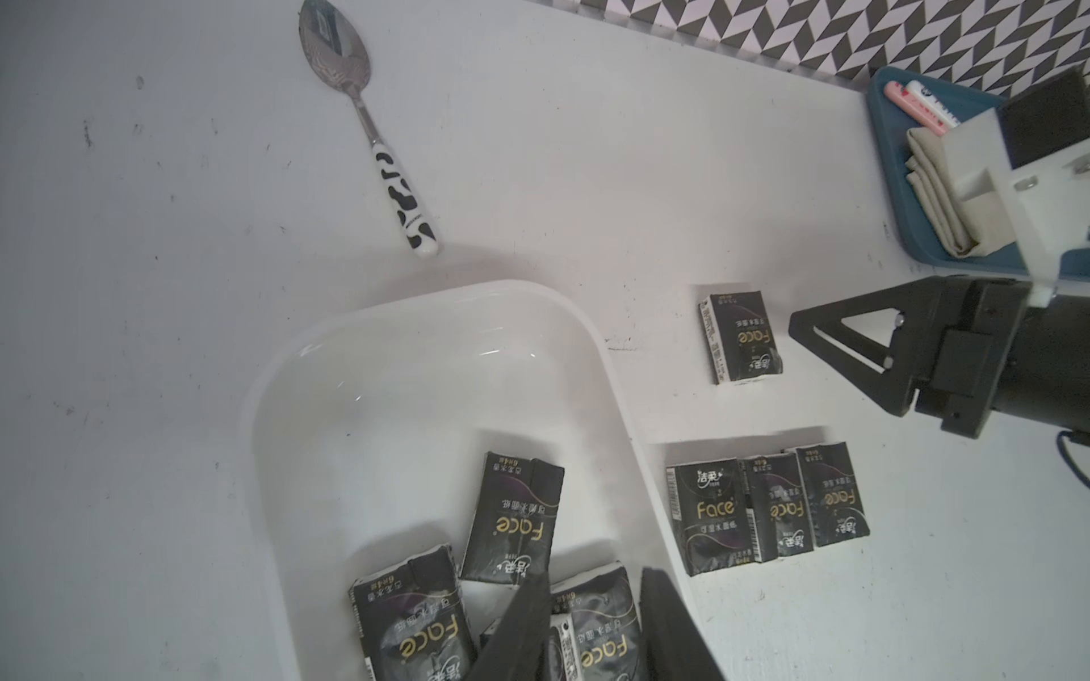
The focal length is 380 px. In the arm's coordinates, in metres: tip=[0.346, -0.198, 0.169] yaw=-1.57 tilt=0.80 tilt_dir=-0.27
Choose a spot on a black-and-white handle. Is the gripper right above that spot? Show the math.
Black-and-white handle: at (406, 206)
Where the gripper would land: (503, 517)
Offset right in the picture ≈ -0.072 m
Offset up in the picture ≈ 0.185 m
Picture right, in the arm's axes = (cos(yaw), sin(yaw)) = (cos(-1.57), sin(-1.57)) = (0.001, -1.000)
Picture up, in the arm's axes = (-sin(yaw), cos(yaw)) = (1.000, 0.001)
Move = offset right × picture right + offset up × picture up = -0.072 × (0.001, -1.000) + 0.185 × (1.000, 0.001) = (0.185, 0.072) m
Goal = tip + move = (0.346, -0.198) + (0.185, 0.072) = (0.531, -0.126) m
Distance to move = √(0.185² + 0.072²) = 0.199 m
Lined up (within 0.02 m)? 0.199 ≥ 0.02, so no
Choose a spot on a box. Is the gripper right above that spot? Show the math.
Box: at (743, 353)
Where the gripper would land: (503, 517)
Offset right in the picture ≈ 0.177 m
Offset up in the picture ≈ 0.104 m
Picture right, in the arm's axes = (cos(yaw), sin(yaw)) = (cos(-1.57), sin(-1.57)) = (0.001, -1.000)
Picture up, in the arm's axes = (-sin(yaw), cos(yaw)) = (1.000, 0.001)
Move = offset right × picture right + offset up × picture up = 0.177 × (0.001, -1.000) + 0.104 × (1.000, 0.001) = (0.104, -0.177) m
Goal = tip + move = (0.346, -0.198) + (0.104, -0.177) = (0.450, -0.375) m
Distance to move = √(0.104² + (-0.177)²) = 0.205 m
Lined up (within 0.02 m)? 0.205 ≥ 0.02, so no
